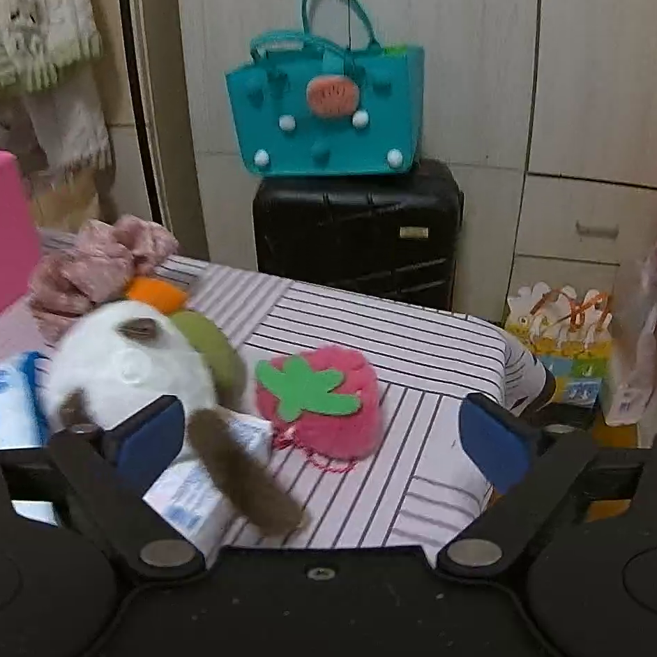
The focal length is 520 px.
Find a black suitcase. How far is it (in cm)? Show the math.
Location: (381, 235)
Edge pixels: (253, 212), (457, 236)
Size in the image = sqrt((457 - 253)^2 + (236 - 212)^2) = 205 px
Actual size ≈ 35.3 cm
Depth = focal length * actual size / size in the image = 520 * 35.3 / 205 = 89.5 cm
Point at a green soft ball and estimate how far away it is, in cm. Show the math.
Location: (225, 364)
Edge pixels: (188, 310), (241, 399)
Size in the image = sqrt((241 - 188)^2 + (399 - 310)^2) = 104 px
Actual size ≈ 5.8 cm
Depth = focal length * actual size / size in the image = 520 * 5.8 / 104 = 29.0 cm
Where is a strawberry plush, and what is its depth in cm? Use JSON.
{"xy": [319, 395], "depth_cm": 23.0}
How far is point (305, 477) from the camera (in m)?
0.23
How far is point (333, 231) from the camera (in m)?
0.87
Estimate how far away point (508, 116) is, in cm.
92.4
